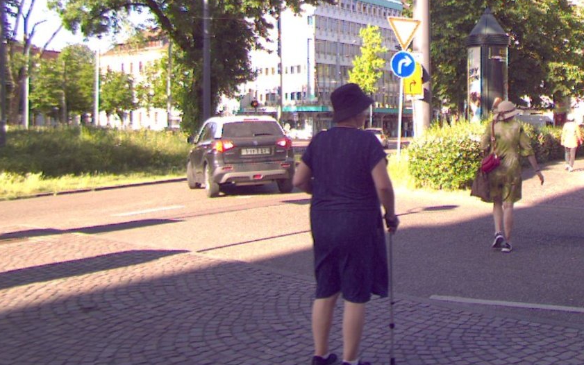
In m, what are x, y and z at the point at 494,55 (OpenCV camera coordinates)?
(7.12, -4.27, 23.15)

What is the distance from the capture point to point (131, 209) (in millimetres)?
11268

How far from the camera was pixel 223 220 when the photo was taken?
31.9 ft

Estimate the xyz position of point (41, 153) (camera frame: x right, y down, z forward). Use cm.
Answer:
(-734, -92, 2184)

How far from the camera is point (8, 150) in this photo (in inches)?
846

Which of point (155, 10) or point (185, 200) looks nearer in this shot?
point (185, 200)

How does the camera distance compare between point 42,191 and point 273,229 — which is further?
point 42,191

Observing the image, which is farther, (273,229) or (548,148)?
(548,148)

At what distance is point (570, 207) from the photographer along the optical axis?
10193 millimetres

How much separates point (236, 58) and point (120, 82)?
3984 centimetres

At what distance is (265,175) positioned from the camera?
1378cm

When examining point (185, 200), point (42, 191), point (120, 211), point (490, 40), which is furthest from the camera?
point (490, 40)

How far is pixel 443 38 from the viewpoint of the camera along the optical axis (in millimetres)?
29520

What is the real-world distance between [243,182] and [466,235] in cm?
875

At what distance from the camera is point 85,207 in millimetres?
12097

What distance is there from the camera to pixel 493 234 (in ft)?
23.6

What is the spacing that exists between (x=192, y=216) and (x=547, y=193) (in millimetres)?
6117

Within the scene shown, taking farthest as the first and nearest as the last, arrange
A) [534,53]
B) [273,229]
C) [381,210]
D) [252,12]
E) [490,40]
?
[252,12] > [534,53] > [490,40] > [273,229] > [381,210]

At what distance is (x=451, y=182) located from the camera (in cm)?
1355

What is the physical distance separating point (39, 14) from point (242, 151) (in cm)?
5557

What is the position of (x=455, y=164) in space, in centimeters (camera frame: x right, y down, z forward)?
(333, -33, 1359)

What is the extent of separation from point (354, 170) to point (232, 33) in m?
38.8

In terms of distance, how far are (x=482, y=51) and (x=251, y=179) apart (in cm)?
1286
